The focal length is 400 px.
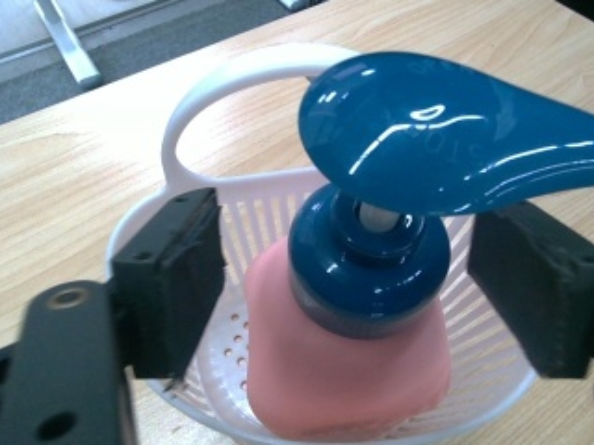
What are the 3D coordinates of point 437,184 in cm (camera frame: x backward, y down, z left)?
(-4.9, -0.5, -1.7)

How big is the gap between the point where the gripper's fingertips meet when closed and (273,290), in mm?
29

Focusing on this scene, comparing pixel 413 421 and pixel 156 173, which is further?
pixel 156 173

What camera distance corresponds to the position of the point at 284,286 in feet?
0.362

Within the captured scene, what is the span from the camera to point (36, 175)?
27.3 centimetres

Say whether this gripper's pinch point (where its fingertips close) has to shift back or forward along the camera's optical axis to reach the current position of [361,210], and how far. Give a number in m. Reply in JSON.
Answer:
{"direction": "back", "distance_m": 0.029}

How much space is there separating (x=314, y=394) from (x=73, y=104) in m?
0.296

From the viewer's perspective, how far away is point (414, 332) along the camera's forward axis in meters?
0.104

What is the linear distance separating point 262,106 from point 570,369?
27.3 centimetres

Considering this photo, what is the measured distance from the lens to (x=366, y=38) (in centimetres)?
35.0

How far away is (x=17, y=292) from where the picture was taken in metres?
0.228

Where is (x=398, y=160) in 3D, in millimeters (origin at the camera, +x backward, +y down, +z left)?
(-49, -8, -13)

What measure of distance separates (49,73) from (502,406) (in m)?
1.564

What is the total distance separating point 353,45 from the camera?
0.344 m

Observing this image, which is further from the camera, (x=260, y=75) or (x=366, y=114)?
(x=260, y=75)

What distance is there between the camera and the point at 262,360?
0.380 ft

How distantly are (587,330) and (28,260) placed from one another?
0.267 metres

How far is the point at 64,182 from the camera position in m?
0.269

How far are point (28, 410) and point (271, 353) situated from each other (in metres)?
0.068

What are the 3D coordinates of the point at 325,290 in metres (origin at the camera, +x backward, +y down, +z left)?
(-0.087, 0.015, -0.006)

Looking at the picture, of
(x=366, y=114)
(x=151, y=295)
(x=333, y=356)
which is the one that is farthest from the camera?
(x=333, y=356)

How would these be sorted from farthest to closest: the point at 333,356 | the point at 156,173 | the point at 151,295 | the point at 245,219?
1. the point at 156,173
2. the point at 245,219
3. the point at 333,356
4. the point at 151,295

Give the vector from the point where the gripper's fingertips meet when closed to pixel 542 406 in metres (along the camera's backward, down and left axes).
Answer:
(-0.079, 0.089, -0.104)

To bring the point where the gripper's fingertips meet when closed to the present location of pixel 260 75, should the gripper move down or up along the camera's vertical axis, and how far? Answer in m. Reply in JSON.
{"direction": "up", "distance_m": 0.041}

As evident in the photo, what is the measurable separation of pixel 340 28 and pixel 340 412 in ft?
1.107

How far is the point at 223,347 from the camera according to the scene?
0.207 metres
